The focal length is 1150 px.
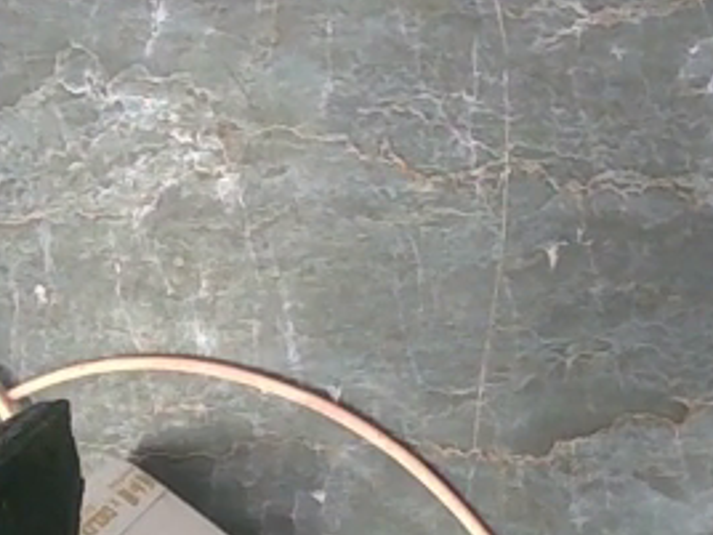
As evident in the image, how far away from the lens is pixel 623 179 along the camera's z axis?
0.240 m

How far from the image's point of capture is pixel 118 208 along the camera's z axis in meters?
0.266

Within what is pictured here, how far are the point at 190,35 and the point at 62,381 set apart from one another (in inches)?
3.35

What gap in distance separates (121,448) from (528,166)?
4.51 inches

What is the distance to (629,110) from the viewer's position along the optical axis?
239 millimetres

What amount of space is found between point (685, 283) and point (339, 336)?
0.250ft

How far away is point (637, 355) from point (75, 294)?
0.128 meters

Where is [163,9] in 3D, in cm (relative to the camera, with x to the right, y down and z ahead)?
(-4.2, -5.7, 25.9)

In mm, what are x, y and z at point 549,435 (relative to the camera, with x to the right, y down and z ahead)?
(42, 37, 249)

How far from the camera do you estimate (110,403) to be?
0.887 feet

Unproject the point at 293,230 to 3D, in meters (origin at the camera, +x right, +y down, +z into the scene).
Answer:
(-0.013, -0.008, 0.257)

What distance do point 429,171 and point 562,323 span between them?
4.4 cm

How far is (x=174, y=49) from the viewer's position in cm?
26.0

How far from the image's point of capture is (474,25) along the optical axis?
24.5cm

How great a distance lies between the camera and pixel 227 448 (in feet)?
0.870

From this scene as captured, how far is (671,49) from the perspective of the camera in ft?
0.774

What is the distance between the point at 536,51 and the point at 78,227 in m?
0.111

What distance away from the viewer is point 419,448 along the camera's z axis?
0.255 meters
